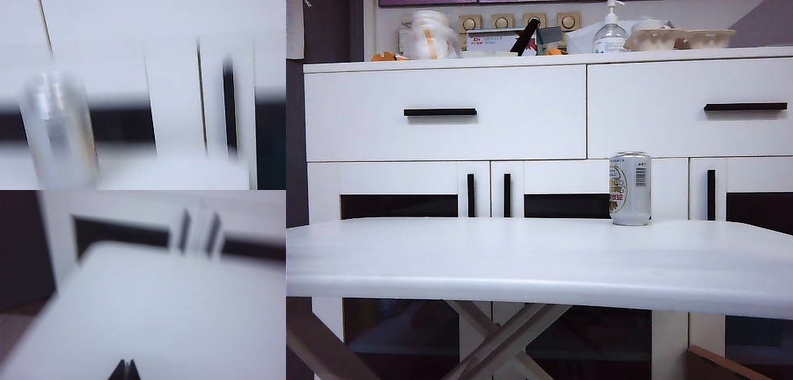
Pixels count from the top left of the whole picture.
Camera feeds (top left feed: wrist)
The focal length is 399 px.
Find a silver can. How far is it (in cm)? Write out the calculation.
Location: (60, 136)
Opposite edges: (27, 139), (91, 127)
Size in the image = sqrt((91 - 27)**2 + (139 - 127)**2) = 65 px
True size ~ 6.4 cm
Distance = focal length * true size / size in the image = 399 * 6.4 / 65 = 39.3 cm
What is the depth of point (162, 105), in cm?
55.2
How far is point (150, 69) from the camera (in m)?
0.535
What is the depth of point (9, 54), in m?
0.554
